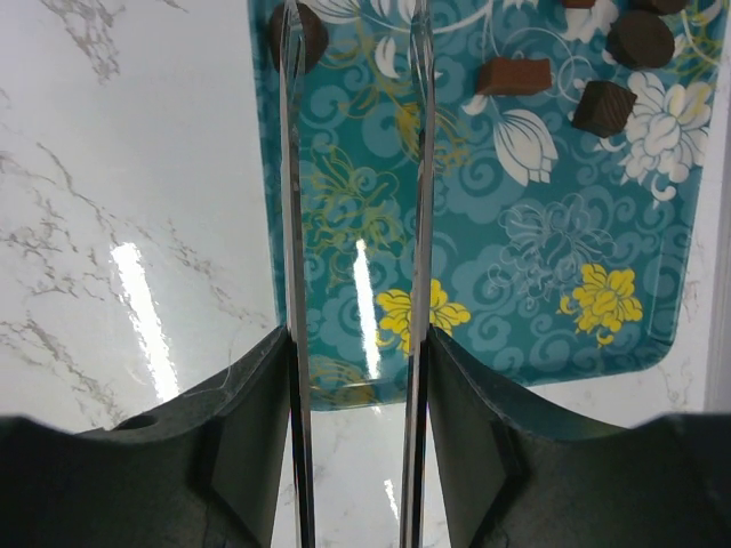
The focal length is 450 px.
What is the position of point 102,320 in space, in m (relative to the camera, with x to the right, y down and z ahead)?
(-0.150, 0.026, 0.255)

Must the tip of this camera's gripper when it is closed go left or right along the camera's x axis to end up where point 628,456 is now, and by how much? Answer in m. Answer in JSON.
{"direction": "right", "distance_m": 0.026}

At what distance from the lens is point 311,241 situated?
0.258 m

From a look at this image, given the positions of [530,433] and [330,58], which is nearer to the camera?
[530,433]

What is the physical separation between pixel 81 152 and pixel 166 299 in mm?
89

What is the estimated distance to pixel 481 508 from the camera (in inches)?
3.08

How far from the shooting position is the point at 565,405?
1.062ft

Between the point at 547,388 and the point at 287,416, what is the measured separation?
9.57 inches

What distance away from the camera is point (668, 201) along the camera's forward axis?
28.9cm

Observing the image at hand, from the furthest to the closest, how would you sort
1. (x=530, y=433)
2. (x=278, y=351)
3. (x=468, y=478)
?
(x=278, y=351)
(x=468, y=478)
(x=530, y=433)

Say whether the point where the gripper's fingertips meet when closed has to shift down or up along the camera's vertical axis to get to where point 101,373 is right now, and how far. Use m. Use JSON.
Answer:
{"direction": "down", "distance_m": 0.038}

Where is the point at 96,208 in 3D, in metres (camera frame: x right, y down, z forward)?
(-0.144, -0.036, 0.239)

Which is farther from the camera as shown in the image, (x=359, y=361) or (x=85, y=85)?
(x=359, y=361)

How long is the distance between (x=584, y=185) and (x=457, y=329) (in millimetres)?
119

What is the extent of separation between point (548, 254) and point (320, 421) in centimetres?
18.4

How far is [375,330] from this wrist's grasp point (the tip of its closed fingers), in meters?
0.131

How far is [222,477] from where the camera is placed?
7.3 centimetres

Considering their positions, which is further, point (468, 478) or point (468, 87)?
point (468, 87)

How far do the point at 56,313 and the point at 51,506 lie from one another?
0.843 feet

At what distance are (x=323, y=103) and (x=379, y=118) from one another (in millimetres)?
32

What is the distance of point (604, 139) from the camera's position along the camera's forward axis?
0.889ft

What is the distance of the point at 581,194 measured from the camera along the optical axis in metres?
0.277

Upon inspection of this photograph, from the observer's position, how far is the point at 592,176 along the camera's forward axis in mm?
275

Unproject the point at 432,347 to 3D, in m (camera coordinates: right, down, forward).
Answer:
(0.020, 0.021, 0.131)

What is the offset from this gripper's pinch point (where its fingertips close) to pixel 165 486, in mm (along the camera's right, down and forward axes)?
(-22, 5, -95)

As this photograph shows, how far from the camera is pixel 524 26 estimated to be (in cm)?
24.6

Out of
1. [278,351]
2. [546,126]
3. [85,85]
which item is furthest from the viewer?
[546,126]
